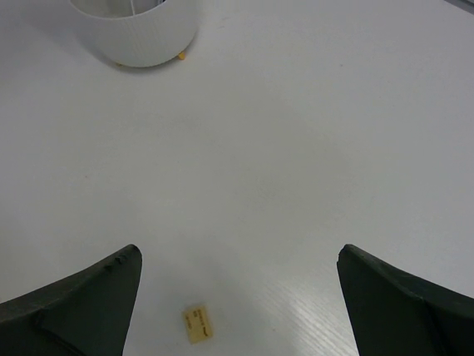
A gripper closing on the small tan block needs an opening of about two centimetres.
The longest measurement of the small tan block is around three centimetres.
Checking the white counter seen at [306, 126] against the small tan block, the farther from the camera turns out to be the white counter.
